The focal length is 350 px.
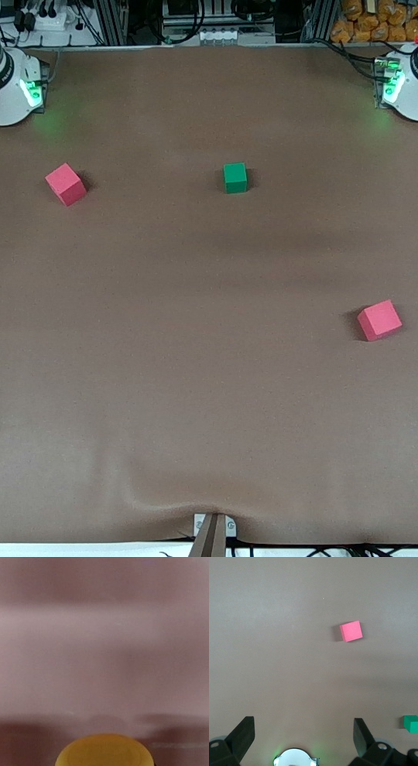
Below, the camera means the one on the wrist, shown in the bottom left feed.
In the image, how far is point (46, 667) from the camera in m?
0.173

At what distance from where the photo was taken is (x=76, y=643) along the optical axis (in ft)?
0.546

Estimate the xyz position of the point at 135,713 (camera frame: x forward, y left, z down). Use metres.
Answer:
(0.175, -0.016, 0.026)

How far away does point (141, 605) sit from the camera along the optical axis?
156 millimetres

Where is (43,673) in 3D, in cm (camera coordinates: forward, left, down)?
(17.4, 2.9, 0.6)

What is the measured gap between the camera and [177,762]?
0.182 metres

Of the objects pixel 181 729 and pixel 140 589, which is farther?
pixel 181 729

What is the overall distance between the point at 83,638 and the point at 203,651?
56 mm

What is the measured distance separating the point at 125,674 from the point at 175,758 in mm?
53

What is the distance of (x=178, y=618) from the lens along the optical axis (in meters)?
0.156

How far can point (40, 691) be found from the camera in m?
0.178

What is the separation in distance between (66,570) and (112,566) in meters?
0.021

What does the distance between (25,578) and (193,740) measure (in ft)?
0.372

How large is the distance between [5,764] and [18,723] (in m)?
0.028

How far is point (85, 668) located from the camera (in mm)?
170

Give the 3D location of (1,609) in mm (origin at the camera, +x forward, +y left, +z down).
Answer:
(166, 48, -24)

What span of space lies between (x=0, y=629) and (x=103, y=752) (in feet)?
0.248

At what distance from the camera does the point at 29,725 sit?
18.6 cm

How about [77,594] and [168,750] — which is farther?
[168,750]

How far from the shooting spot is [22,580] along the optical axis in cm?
16.0
